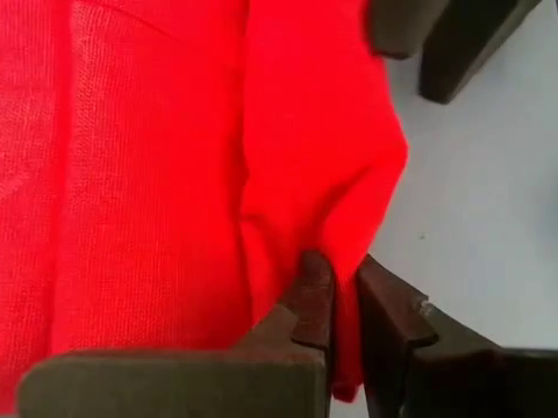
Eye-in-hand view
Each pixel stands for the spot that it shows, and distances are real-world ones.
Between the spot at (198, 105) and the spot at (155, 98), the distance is 1.2 cm.
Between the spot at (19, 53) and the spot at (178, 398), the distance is 10.5 cm.
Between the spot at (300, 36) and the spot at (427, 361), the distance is 9.3 cm.
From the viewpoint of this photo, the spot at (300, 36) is 10.9 cm away.
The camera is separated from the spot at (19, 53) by 10.2 cm.
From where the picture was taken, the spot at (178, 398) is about 3.6 cm away.
